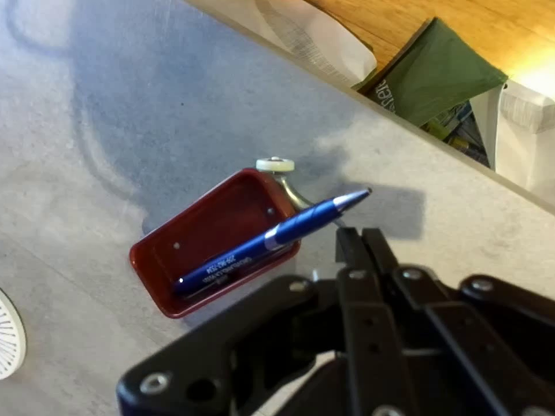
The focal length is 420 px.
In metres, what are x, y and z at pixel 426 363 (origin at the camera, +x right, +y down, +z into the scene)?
(0.033, 0.034, 0.092)

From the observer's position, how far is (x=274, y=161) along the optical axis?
0.241 m

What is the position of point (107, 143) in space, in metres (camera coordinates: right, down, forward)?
(-0.114, -0.044, 0.288)

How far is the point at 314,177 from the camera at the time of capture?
249 mm

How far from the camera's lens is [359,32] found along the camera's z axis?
939 mm

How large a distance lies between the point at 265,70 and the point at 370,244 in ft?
0.442

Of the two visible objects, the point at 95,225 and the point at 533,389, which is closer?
the point at 533,389

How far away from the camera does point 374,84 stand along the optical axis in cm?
89.4

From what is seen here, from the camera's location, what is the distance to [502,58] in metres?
0.873

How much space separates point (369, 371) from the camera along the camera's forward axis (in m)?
0.079

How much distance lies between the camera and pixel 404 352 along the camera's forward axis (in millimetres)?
94

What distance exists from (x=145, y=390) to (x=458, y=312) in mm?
72

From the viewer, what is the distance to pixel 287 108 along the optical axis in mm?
244

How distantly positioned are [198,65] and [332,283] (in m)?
0.174

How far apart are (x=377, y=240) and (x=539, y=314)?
0.059 m

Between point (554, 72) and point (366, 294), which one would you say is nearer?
point (366, 294)

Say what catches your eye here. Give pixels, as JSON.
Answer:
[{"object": "red toy cart", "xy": [214, 227]}, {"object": "blue pen", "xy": [272, 238]}]

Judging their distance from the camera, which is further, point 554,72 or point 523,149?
point 554,72
